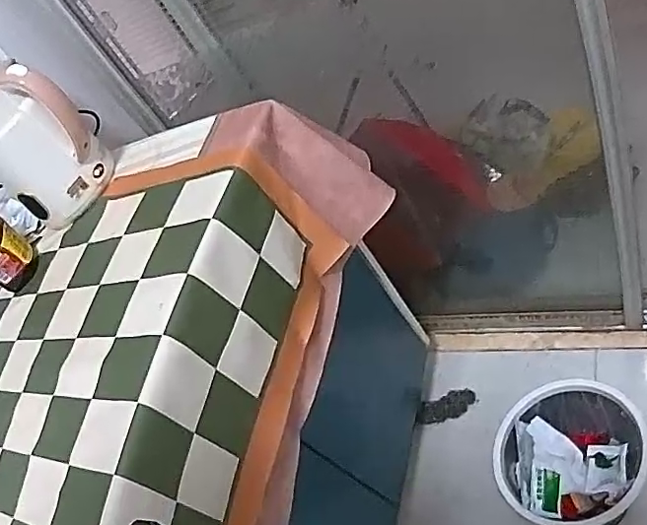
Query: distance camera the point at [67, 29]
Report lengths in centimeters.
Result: about 87.9 centimeters
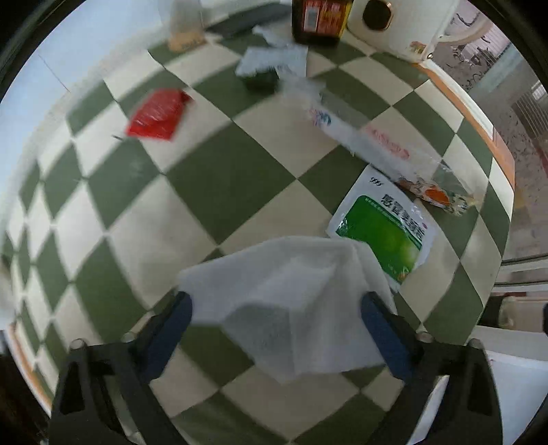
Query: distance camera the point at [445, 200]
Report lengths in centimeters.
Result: about 16.4 centimeters
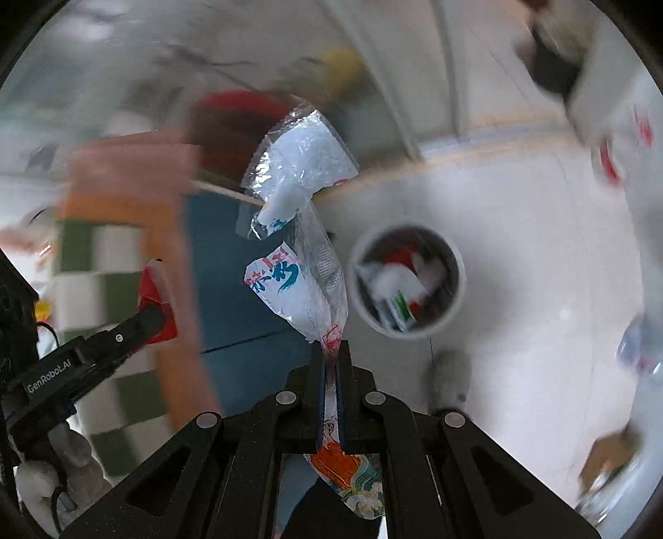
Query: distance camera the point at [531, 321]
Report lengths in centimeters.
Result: about 57.9 centimeters
